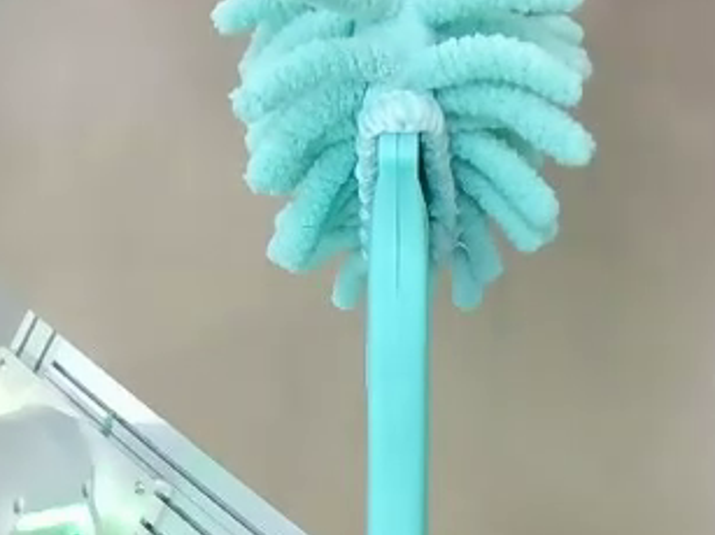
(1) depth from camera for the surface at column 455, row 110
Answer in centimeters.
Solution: About 13.6 cm
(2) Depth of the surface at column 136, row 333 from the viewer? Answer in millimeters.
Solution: About 595 mm
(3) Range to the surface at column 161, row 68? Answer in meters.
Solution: About 0.625 m
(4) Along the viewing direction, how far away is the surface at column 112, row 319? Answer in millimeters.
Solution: About 609 mm
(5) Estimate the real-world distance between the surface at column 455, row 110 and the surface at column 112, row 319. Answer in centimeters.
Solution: About 51.6 cm
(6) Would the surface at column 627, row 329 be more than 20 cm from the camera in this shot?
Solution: Yes
